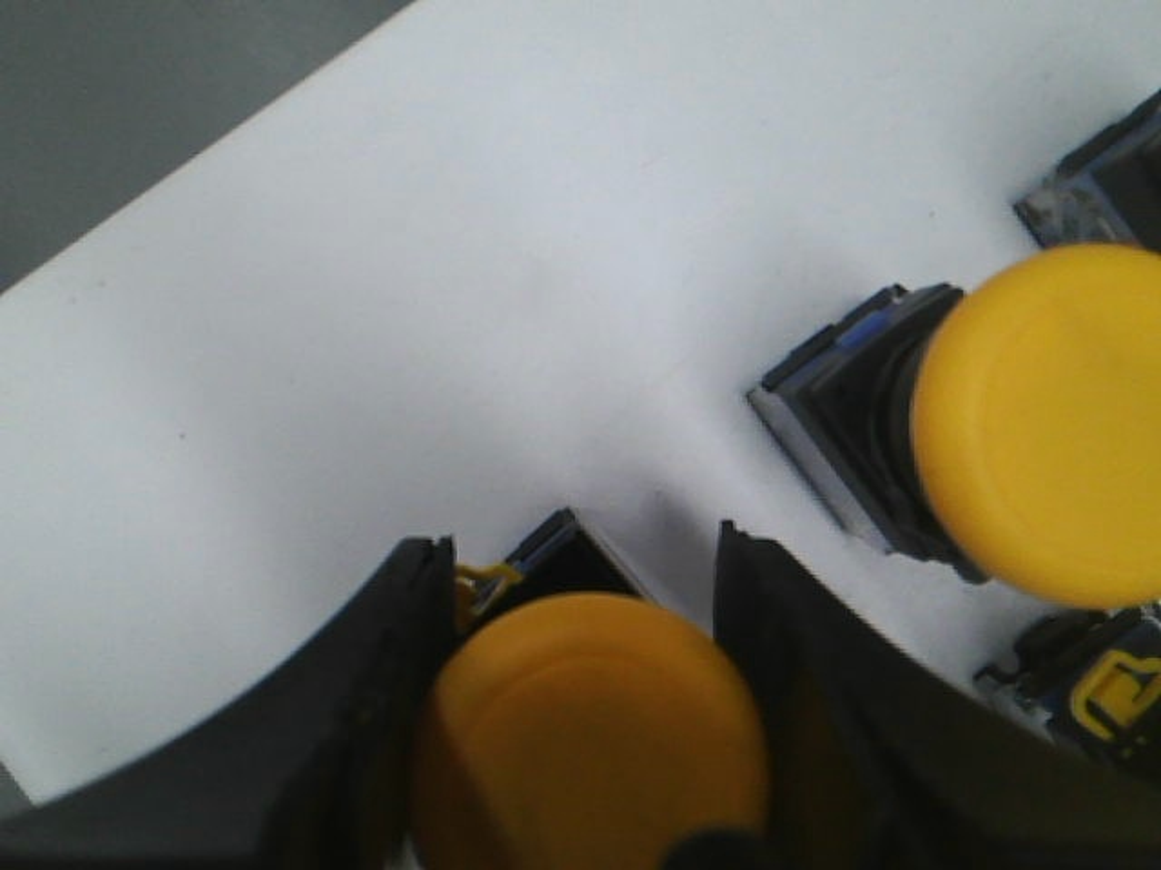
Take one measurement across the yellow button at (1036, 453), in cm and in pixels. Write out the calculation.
Physical size ≈ 3.5 cm
Endpoints: (1036, 256), (1036, 593)
Size in pixels = 593 - 256 = 337 px
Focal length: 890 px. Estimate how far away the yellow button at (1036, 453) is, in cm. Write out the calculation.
Distance from the camera = focal length · physical size / size in pixels = 890 · 3.5 / 337 = 9.2 cm
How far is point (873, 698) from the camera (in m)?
0.081
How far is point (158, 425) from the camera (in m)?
0.160
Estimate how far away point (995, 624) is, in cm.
16.6
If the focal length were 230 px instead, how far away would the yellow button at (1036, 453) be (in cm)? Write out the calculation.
Distance from the camera = focal length · physical size / size in pixels = 230 · 3.5 / 337 = 2.4 cm
